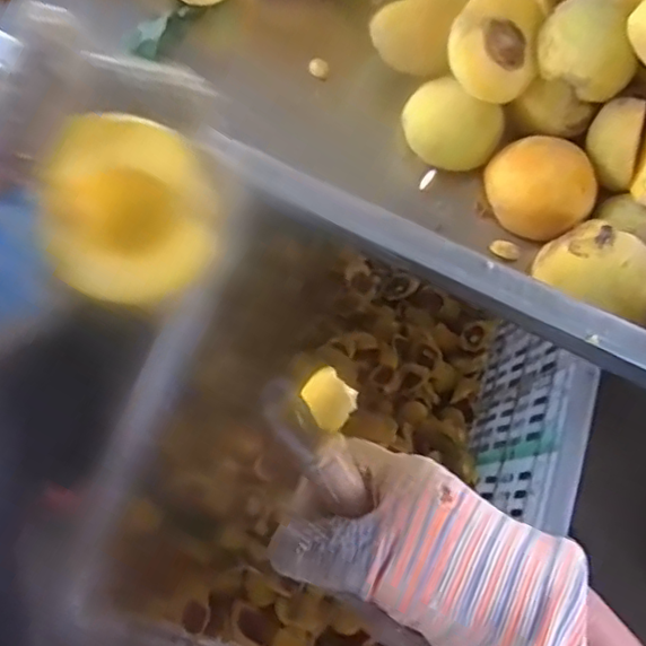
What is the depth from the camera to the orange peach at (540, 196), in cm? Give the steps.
Edge pixels: (482, 187), (598, 187)
True span parallel to the image plane ≈ 7.3 cm
Apparent span = 598 − 482 = 116 px
Focal length ≈ 640 px
Depth = focal length × true span ÷ apparent span = 640 × 7.3 ÷ 116 = 40.3 cm
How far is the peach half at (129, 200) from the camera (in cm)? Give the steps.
Edge pixels: (129, 115), (129, 308)
True span parallel to the image plane ≈ 7.5 cm
Apparent span = 308 − 115 = 193 px
Depth = focal length × true span ÷ apparent span = 640 × 7.5 ÷ 193 = 24.9 cm
